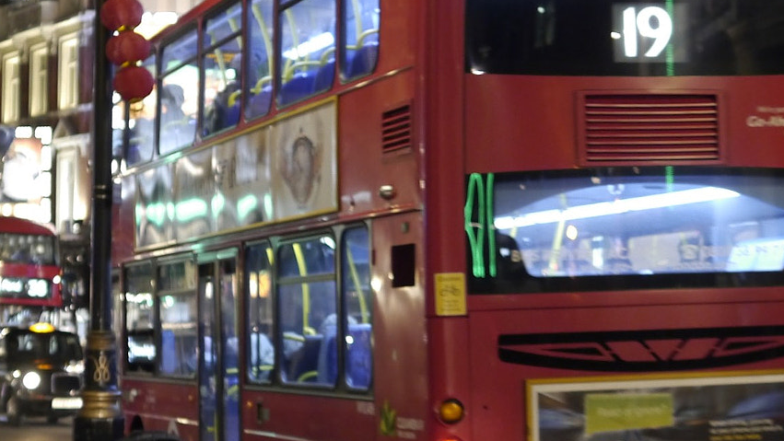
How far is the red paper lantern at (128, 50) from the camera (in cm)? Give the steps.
Edge pixels: (106, 48), (149, 48)
True size ≈ 29.6 cm
Size in the image = 149 - 106 = 43 px
Focal length ≈ 1950 px
Distance = focal length · true size / size in the image = 1950 · 29.6 / 43 = 1342.3 cm
